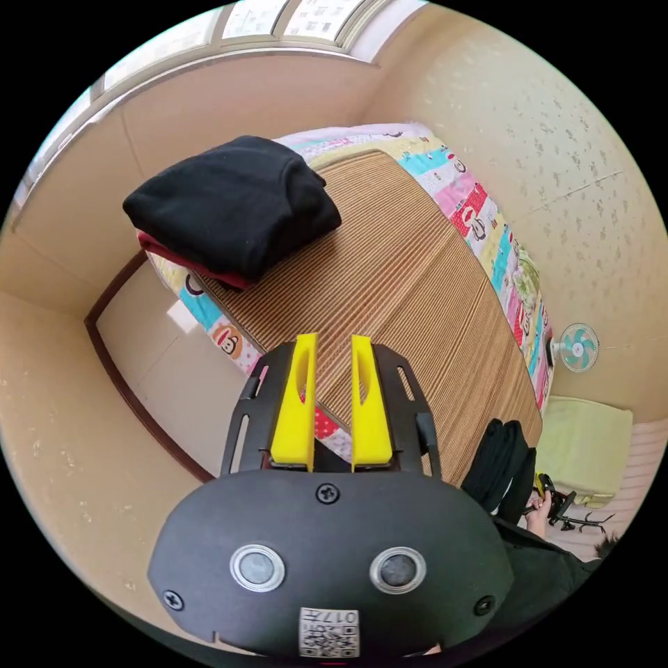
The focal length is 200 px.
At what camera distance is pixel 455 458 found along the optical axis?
1.802 feet

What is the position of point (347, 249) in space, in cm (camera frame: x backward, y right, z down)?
(-47.7, 2.6, -23.8)

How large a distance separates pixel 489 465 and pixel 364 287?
2.675 feet

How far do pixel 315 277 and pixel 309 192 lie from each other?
19.0 centimetres

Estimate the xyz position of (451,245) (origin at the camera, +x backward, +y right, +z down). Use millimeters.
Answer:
(-621, 432, -362)

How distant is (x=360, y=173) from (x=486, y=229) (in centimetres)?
74.9

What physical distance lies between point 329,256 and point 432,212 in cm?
50.3

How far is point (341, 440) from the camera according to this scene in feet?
1.413

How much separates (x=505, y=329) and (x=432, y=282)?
0.525 m

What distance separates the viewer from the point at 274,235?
0.297m

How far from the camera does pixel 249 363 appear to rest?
1.242 ft

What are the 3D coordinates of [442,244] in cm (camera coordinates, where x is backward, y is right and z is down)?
(-60.4, 38.4, -35.2)

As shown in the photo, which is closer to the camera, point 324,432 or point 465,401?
point 324,432

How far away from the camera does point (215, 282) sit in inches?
14.02

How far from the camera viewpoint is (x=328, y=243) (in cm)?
46.1

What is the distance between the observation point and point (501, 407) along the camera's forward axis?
2.187 ft

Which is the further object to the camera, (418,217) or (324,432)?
(418,217)

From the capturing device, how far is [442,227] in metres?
0.615

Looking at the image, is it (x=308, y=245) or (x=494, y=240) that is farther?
(x=494, y=240)

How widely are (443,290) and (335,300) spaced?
14.98 inches

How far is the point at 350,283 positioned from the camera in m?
0.471
